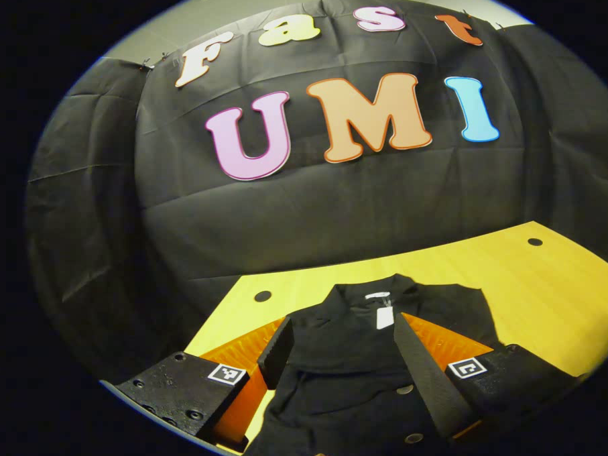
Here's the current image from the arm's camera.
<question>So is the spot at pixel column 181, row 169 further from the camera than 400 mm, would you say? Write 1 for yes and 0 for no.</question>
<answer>1</answer>
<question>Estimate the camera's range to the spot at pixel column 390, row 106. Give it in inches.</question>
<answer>18.2 in.</answer>
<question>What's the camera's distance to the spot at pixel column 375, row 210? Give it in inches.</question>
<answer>22.7 in.</answer>
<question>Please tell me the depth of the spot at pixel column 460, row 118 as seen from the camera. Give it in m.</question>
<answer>0.418 m.</answer>
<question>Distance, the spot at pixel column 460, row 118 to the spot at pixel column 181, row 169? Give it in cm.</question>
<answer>94.1 cm.</answer>
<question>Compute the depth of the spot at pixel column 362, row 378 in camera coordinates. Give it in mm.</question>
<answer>211 mm.</answer>
